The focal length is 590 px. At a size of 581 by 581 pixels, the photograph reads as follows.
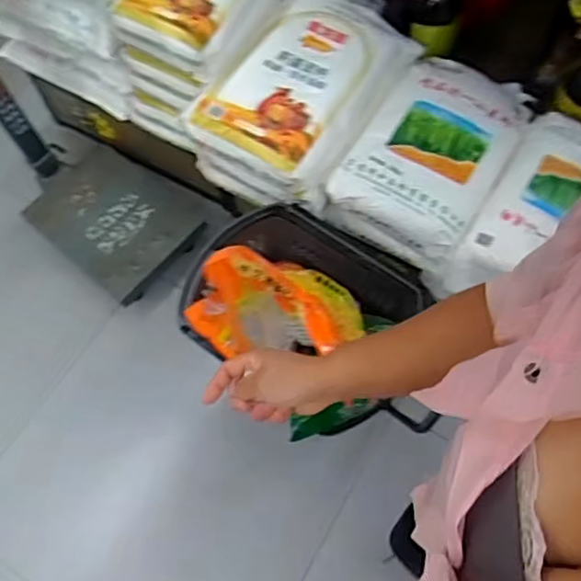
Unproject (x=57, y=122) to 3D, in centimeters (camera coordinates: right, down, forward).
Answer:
(-69.3, -49.9, 176.1)

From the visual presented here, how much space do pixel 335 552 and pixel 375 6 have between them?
1.206m

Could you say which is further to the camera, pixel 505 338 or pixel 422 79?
pixel 422 79

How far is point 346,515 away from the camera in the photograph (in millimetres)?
1370

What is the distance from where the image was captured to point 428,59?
128.0 cm

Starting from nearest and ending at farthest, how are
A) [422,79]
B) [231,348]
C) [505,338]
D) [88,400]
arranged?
[505,338]
[231,348]
[422,79]
[88,400]

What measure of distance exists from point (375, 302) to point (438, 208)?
9.40 inches

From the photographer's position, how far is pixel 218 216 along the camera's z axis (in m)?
1.608

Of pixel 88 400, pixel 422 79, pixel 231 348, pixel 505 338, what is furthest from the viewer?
pixel 88 400

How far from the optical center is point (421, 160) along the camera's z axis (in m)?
1.190

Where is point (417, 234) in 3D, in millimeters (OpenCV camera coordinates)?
(259, -113, 1205)

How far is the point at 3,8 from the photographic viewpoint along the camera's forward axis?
137.0 cm

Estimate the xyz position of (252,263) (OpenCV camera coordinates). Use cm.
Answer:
(-5.3, -3.7, 81.9)

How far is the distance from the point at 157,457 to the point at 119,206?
656 mm

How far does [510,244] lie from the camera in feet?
3.802

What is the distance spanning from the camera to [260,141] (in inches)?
46.48

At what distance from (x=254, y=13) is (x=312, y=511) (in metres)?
1.101

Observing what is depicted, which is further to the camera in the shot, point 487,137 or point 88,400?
point 88,400

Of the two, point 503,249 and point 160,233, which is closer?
point 503,249

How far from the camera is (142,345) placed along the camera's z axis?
1.533m

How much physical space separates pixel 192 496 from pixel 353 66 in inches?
41.00

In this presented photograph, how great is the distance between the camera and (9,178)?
173.5 cm

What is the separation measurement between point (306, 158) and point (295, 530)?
2.772 feet
